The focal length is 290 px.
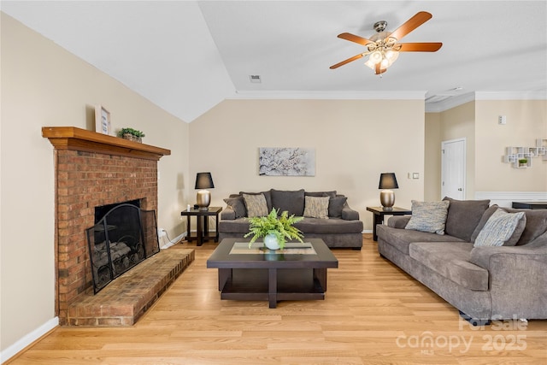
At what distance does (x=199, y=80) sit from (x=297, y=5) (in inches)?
82.6

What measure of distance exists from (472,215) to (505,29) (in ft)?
6.73

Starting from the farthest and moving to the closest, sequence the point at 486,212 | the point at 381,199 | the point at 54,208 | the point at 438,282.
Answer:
the point at 381,199, the point at 486,212, the point at 438,282, the point at 54,208

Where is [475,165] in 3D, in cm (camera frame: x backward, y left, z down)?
(-548, -383, -32)

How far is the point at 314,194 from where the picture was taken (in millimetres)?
5184

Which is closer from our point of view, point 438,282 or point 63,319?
point 63,319

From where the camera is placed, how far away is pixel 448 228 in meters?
3.45

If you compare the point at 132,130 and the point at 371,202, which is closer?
the point at 132,130

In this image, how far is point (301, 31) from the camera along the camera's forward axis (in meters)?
3.12

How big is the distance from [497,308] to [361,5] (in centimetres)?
274

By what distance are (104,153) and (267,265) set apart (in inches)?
70.6

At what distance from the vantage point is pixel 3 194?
5.76 ft

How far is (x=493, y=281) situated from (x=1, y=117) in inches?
137

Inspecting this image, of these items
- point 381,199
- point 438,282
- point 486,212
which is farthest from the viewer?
point 381,199

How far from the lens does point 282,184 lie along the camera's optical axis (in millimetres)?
5539

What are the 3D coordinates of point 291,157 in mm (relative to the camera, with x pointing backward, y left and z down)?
(-5508, -333, -471)

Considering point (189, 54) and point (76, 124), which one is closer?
point (76, 124)

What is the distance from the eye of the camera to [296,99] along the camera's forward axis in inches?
217

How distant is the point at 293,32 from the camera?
316cm

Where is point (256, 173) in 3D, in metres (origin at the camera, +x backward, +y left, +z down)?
(-5.55, 0.32, -0.16)

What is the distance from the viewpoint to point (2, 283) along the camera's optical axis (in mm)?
1747

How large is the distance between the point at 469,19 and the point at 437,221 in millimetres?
2202

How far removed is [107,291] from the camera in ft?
8.00
